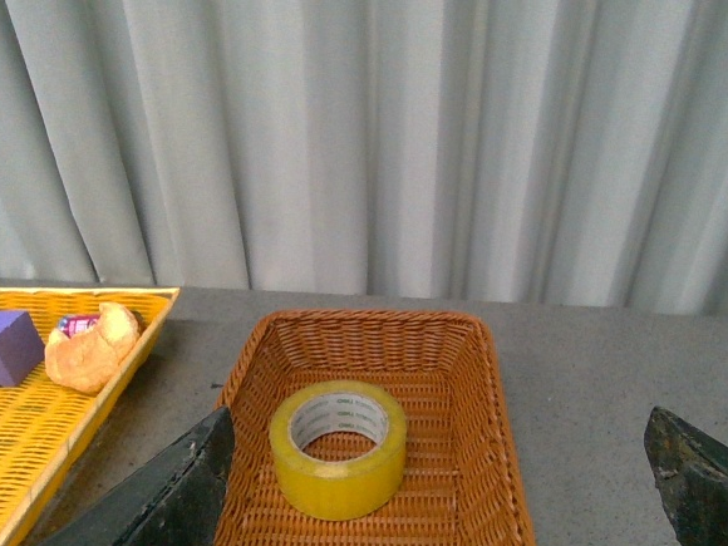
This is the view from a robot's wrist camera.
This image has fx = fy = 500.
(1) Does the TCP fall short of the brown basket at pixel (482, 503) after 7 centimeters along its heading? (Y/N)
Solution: Y
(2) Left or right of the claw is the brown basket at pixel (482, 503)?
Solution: right
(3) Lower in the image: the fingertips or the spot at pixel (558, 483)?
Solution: the spot at pixel (558, 483)
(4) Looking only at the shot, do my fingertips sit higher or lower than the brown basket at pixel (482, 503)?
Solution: higher
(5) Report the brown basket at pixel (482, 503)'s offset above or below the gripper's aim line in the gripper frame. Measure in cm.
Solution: down: 24.6 centimeters
